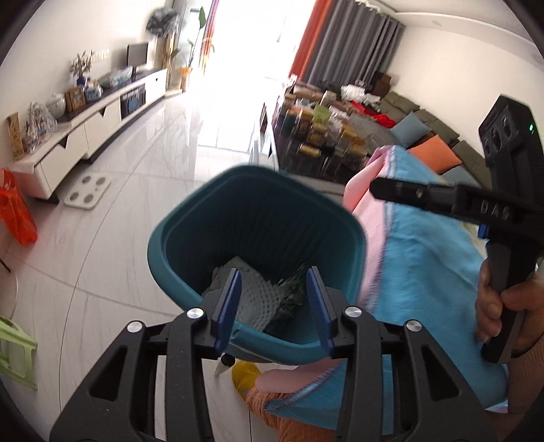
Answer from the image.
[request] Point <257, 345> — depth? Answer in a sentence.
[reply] Its depth is about 0.121 meters.
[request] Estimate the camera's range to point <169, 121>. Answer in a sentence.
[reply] I'd say 1.608 meters.
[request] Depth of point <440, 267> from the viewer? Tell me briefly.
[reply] Estimated at 0.136 meters.
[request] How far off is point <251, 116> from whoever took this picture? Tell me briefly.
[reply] Approximately 2.083 meters.
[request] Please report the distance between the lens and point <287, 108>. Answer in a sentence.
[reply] I'd estimate 1.124 meters.
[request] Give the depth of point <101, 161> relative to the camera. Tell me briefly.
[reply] 1.038 meters from the camera.
